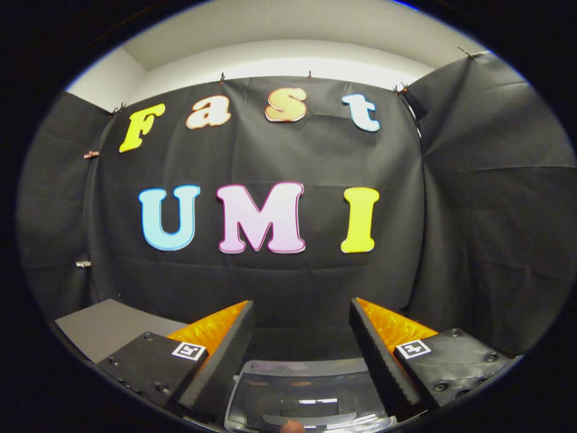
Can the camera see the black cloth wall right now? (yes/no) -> Yes.
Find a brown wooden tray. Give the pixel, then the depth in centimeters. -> I don't see the brown wooden tray anywhere in the frame.
